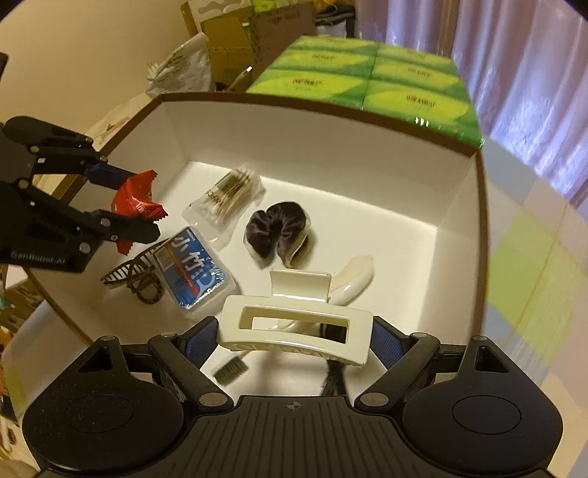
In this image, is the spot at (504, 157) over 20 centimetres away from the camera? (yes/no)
Yes
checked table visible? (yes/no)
Yes
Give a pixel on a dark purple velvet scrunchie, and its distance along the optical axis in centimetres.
(276, 230), 25.7 centimetres
